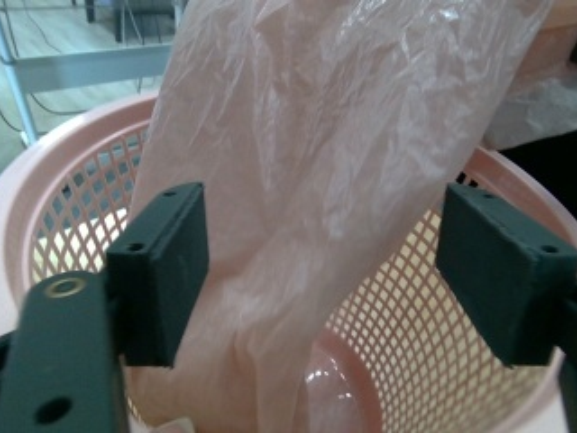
Length of the straight line joining pixel [556, 267] and pixel [518, 293] in centimetres?
0.8 centimetres
4 centimetres: is pixel [518, 293] farther than that from the camera?
(A) No (B) Yes
B
Any idea how far pixel [359, 230] is from pixel [130, 89]?
(A) 634.3 centimetres (B) 398.0 centimetres (C) 249.8 centimetres
C
Quick one: depth of pixel [556, 267]?
(A) 7.1 centimetres (B) 5.0 centimetres
A
Pixel [130, 89] or pixel [22, 118], which one's closer?
(A) pixel [22, 118] (B) pixel [130, 89]
A
Range to pixel [303, 60]?
(A) 34.5 centimetres (B) 16.6 centimetres
B
